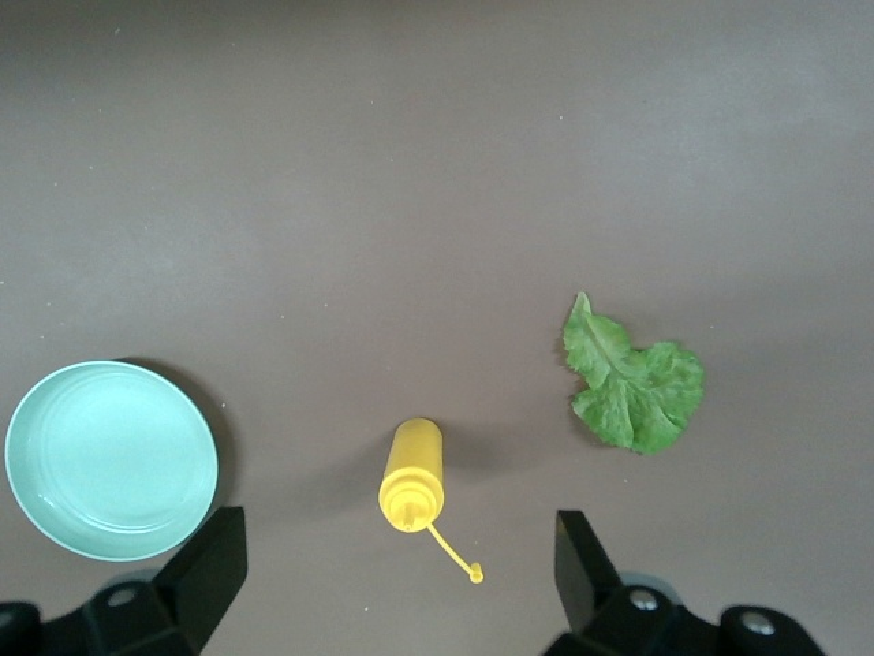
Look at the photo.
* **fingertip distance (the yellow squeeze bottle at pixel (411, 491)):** 8.5 inches
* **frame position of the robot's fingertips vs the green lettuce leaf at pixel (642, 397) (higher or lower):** lower
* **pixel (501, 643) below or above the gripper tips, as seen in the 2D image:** below
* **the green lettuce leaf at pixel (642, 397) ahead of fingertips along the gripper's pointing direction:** 13.4 inches
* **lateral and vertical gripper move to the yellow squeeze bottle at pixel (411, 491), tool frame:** 0.3 inches to the left / 3.0 inches down
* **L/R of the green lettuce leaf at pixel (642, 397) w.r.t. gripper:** right
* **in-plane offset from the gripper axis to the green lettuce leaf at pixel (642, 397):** 8.2 inches to the right / 1.8 inches down
